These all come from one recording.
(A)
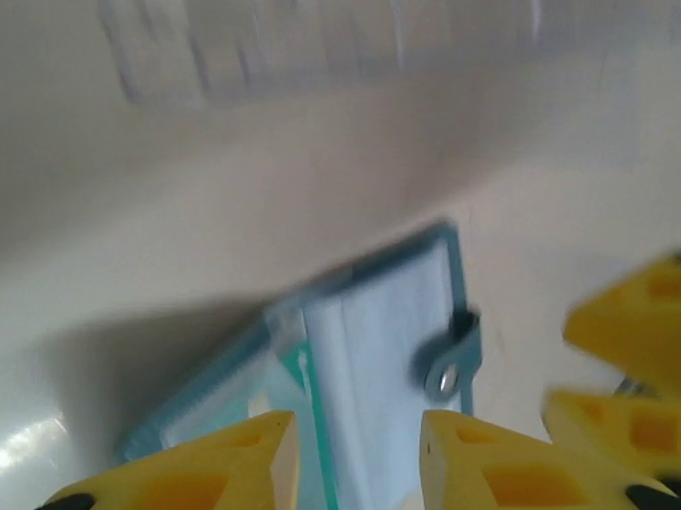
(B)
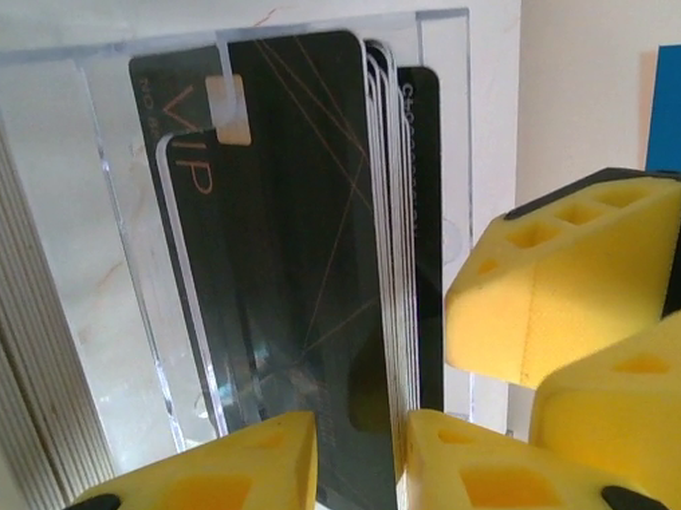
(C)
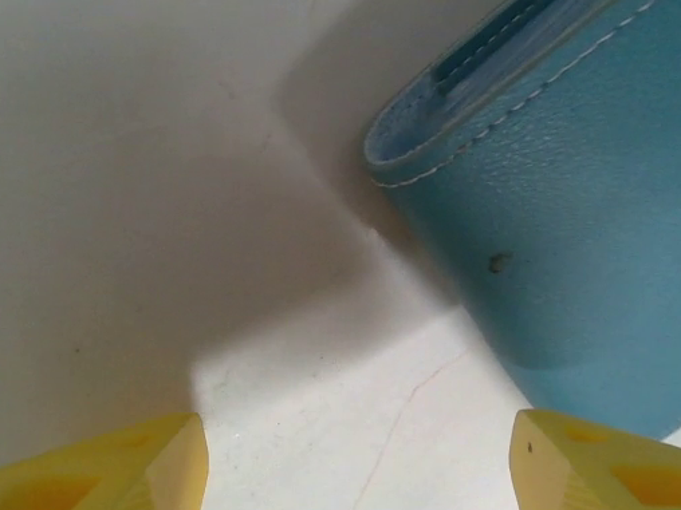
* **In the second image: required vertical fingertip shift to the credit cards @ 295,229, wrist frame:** Up: 37 millimeters.
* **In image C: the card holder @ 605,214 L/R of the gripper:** Right.
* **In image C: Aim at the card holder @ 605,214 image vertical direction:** Up.
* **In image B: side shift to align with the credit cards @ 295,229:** Left: 10 millimeters.
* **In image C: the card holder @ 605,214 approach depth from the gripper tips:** 12 millimeters.
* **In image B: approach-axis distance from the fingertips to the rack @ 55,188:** 57 millimeters.
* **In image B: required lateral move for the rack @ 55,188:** Left.
